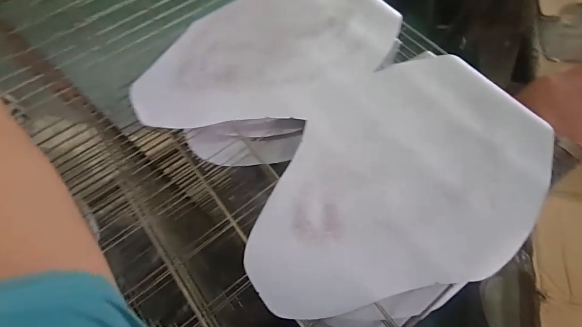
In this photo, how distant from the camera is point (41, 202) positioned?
0.893 ft

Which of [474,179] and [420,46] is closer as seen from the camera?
[474,179]

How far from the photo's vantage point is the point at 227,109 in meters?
0.607

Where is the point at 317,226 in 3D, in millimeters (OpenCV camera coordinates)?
(42, 94, 488)

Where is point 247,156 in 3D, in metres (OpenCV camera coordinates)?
(-0.075, -0.013, 0.608)

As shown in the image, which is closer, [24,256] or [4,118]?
[24,256]

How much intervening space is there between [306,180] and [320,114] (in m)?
0.134

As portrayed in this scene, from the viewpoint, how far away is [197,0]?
0.655 m

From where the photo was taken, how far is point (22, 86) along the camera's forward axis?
1.948 feet

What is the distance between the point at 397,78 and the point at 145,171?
0.525m

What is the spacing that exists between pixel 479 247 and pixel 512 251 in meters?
0.048

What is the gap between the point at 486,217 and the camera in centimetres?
46.3

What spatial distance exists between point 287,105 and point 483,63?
5.007 ft

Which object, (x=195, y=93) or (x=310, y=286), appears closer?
(x=310, y=286)

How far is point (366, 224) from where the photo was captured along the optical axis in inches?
18.66

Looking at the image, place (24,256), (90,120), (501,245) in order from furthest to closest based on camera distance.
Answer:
1. (90,120)
2. (501,245)
3. (24,256)

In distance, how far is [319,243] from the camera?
18.87 inches

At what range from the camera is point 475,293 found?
3.480 feet

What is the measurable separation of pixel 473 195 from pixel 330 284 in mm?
252

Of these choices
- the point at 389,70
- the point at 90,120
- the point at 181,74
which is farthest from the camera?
the point at 90,120

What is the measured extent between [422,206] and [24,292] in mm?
435

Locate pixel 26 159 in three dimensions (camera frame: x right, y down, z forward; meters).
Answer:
(-0.208, -0.003, 0.284)

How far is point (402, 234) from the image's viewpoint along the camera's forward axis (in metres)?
0.458
